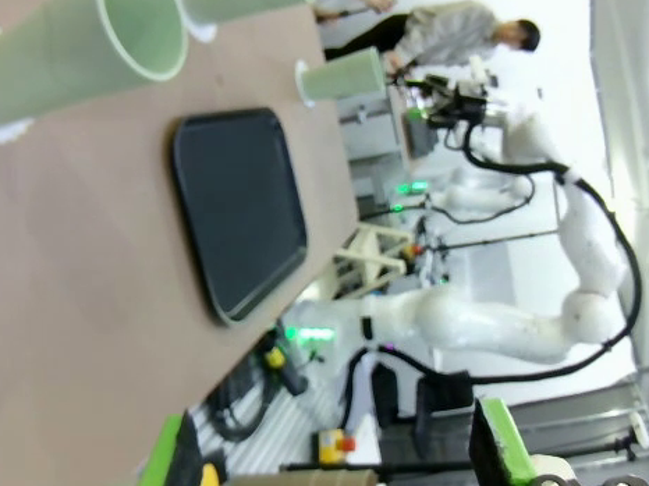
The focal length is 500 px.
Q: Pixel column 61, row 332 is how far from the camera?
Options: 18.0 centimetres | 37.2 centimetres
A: 37.2 centimetres
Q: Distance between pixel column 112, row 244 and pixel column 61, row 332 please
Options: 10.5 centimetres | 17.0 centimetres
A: 10.5 centimetres
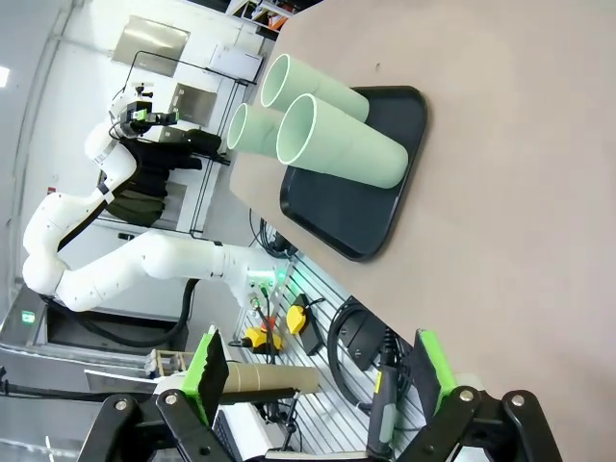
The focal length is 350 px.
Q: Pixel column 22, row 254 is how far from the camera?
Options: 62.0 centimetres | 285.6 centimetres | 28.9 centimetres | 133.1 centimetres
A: 285.6 centimetres
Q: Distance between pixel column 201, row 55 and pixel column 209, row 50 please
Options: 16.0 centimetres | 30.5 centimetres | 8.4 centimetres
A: 8.4 centimetres
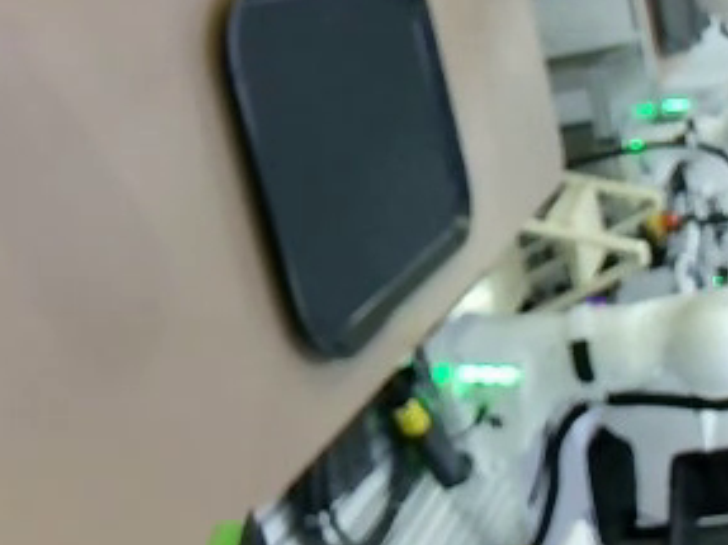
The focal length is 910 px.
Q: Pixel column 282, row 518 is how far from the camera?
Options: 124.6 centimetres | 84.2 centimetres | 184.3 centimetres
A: 84.2 centimetres
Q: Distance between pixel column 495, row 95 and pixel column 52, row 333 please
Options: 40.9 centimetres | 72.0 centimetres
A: 72.0 centimetres
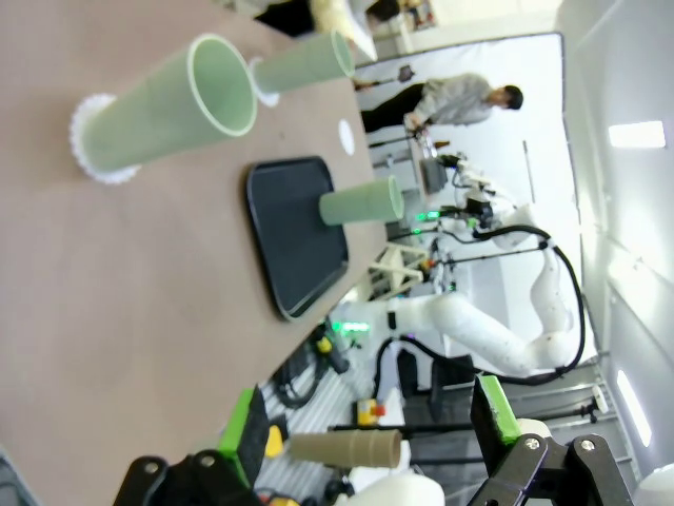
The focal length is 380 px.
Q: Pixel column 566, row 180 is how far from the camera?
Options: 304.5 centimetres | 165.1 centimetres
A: 304.5 centimetres
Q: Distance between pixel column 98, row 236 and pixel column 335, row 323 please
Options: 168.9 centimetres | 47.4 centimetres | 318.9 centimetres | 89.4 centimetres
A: 89.4 centimetres
